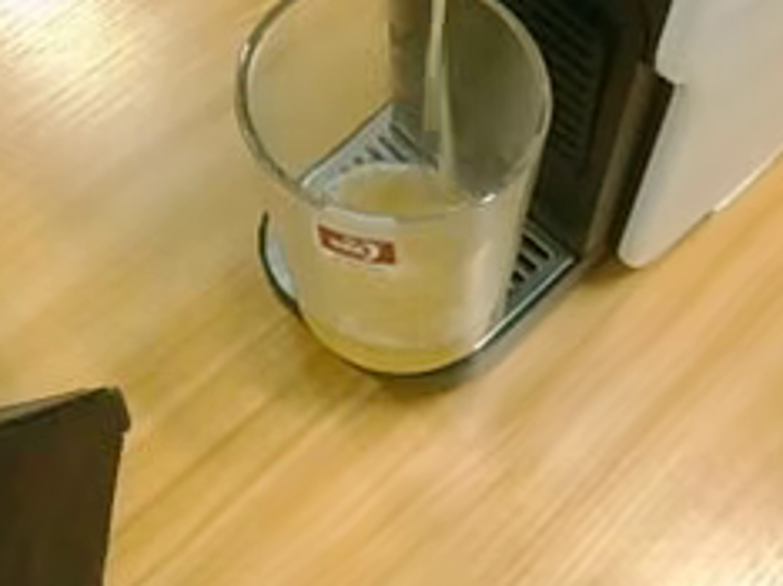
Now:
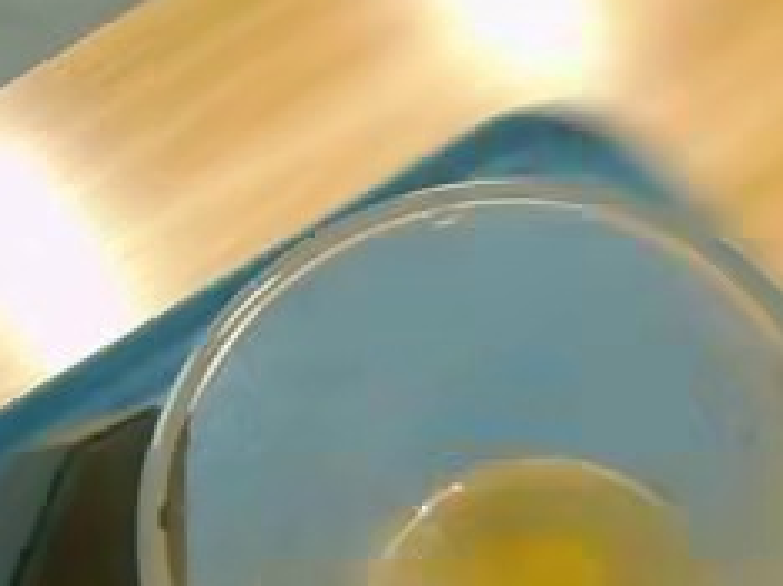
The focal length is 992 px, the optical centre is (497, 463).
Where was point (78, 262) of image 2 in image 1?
out of view
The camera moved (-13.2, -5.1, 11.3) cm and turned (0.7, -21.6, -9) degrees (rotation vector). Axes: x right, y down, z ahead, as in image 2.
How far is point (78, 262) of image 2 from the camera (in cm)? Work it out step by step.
Same point in image 1: out of view, so can't triangulate
Depth by eye ~ 31.0 cm
